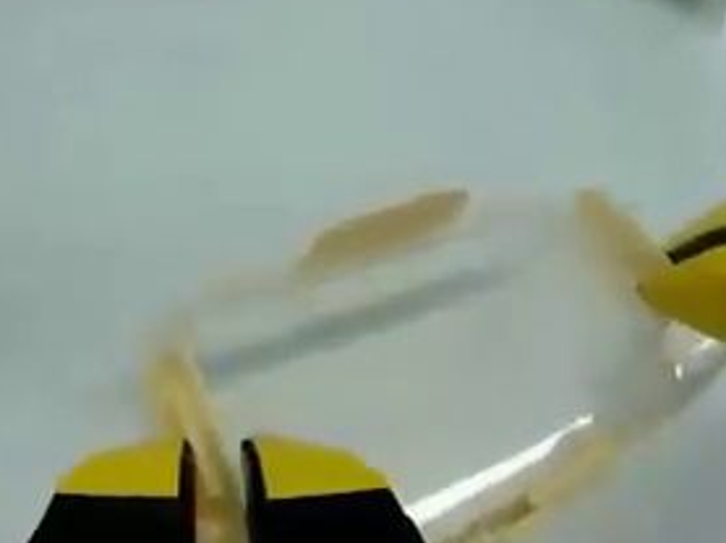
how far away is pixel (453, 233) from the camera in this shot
about 288 mm
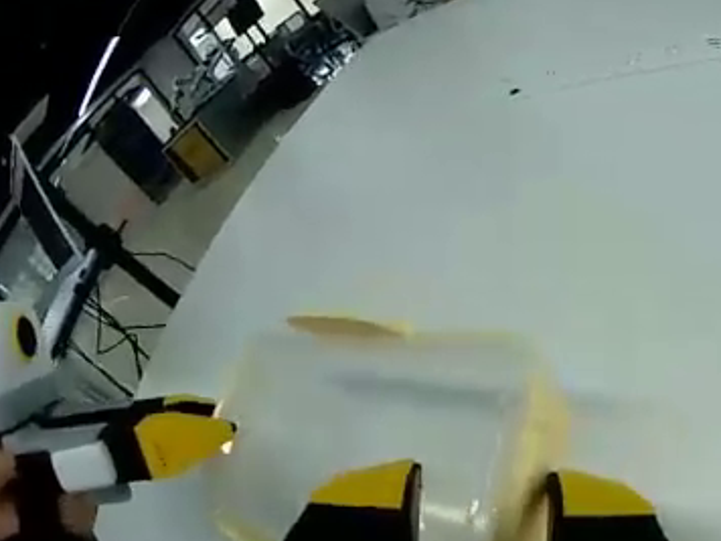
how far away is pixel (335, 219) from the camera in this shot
about 428 mm
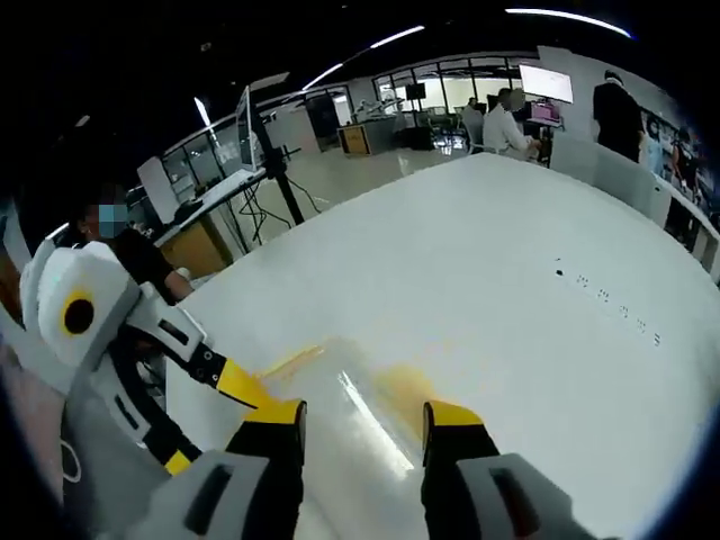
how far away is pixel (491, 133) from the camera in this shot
about 1328 mm
